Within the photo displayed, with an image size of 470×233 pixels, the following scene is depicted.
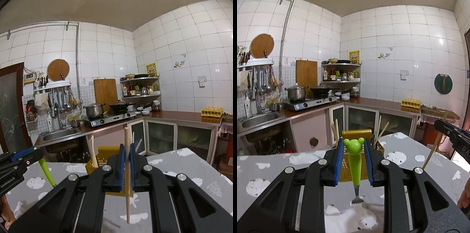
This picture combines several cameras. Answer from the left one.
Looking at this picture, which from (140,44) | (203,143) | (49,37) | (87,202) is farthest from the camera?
(140,44)

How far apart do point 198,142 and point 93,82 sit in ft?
5.911

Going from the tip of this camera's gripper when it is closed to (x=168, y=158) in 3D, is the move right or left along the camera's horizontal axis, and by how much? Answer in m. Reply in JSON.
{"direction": "right", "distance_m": 0.250}

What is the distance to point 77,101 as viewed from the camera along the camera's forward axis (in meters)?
1.631

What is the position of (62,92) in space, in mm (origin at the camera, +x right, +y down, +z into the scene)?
(-808, -355, 1490)

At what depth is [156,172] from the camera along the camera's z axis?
0.063m

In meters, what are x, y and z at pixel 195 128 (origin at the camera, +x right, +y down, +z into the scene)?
(0.897, 0.140, 1.023)

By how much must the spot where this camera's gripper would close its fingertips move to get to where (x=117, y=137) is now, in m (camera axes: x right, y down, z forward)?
(0.002, 0.241, 1.362)

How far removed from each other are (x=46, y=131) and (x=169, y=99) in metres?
2.126

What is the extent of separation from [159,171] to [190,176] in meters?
0.425

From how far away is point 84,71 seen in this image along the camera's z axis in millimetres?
1689

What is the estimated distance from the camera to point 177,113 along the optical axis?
1.554 meters

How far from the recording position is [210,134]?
85.1 cm

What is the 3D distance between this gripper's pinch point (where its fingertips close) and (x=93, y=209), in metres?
0.093

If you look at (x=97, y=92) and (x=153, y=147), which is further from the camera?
(x=97, y=92)

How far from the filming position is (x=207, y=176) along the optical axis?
11.02 inches

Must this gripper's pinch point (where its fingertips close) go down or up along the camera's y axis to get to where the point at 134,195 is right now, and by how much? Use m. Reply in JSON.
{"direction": "down", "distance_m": 0.239}

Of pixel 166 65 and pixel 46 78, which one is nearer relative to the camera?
pixel 46 78

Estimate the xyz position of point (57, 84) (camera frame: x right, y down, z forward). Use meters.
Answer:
(-0.873, -0.474, 1.422)

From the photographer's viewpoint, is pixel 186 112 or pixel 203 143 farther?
pixel 186 112

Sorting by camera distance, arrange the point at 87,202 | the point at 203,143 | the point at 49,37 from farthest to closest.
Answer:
1. the point at 49,37
2. the point at 203,143
3. the point at 87,202

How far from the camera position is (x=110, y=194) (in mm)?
329

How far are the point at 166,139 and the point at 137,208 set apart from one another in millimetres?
1321

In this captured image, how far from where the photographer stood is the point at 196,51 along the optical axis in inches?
45.16

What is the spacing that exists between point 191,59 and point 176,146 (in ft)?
4.481

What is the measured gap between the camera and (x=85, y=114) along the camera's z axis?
5.774ft

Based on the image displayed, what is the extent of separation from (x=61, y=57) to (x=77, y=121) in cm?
106.8
